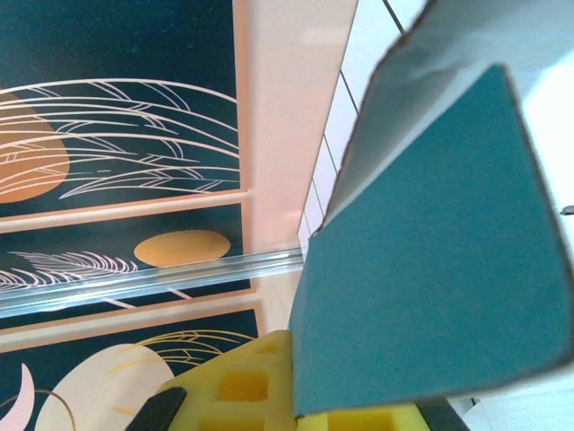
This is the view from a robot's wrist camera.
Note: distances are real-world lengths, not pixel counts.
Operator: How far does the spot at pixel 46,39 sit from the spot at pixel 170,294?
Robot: 55.3 cm.
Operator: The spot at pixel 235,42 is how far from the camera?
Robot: 32.5 cm.
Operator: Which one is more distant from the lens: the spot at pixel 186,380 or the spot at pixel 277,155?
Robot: The spot at pixel 277,155.
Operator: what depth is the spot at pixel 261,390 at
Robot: 7.1 cm.
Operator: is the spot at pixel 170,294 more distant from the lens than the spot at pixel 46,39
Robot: Yep.
